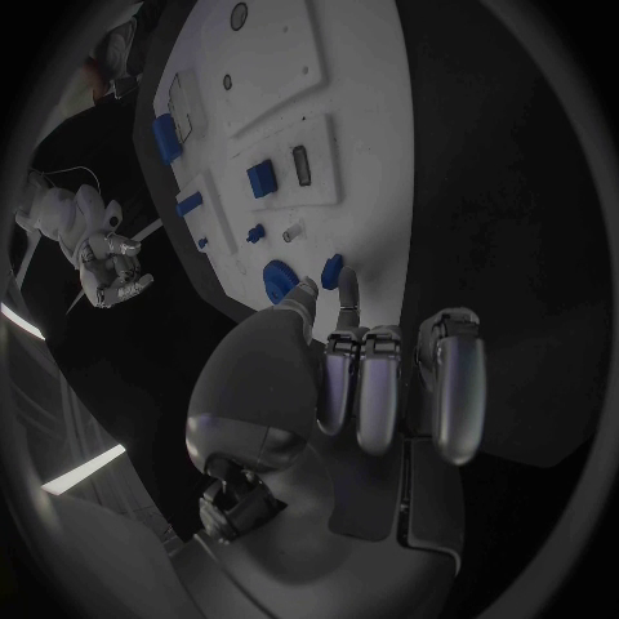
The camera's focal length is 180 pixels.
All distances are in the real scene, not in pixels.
the spot at pixel (x=208, y=283) / the spot at pixel (x=164, y=203) distance: 239 mm
the spot at pixel (x=326, y=128) or the spot at pixel (x=330, y=295) in front: the spot at pixel (x=326, y=128)
small blue peg (x, y): (x=330, y=270)
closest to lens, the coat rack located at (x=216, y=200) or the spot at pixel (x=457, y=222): not in view
